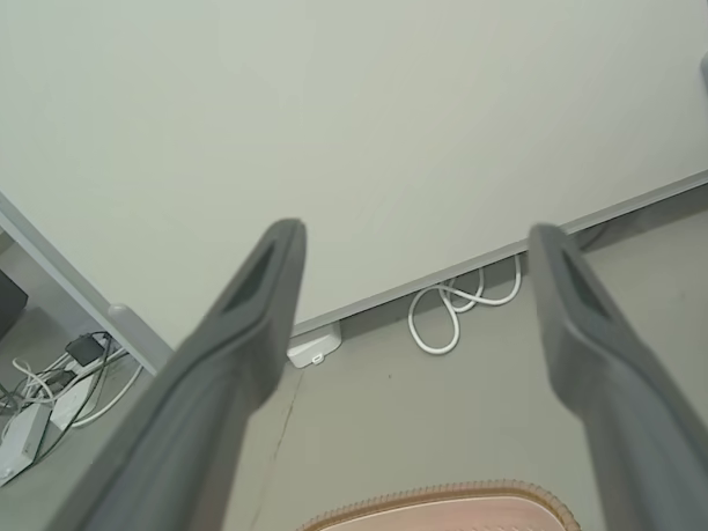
As far as I can tell, the power strip at [21, 428] is 134.8 centimeters from the camera.
In terms of distance to the camera, between point [641, 480] and point [71, 423] the larger belongs to point [71, 423].
Point [50, 467] sits 120.4 centimeters from the camera.
